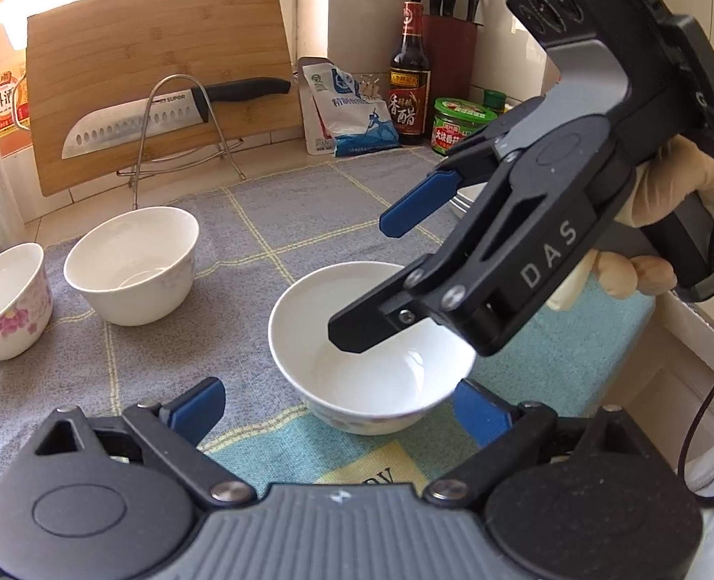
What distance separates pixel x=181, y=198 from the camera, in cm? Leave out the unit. 40.3
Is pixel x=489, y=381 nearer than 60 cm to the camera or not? yes
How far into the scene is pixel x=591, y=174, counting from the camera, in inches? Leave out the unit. 3.3
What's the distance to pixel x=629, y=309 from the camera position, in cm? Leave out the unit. 30.0
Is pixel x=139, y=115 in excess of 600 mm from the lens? no
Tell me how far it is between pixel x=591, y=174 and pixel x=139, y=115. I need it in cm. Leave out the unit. 45.5
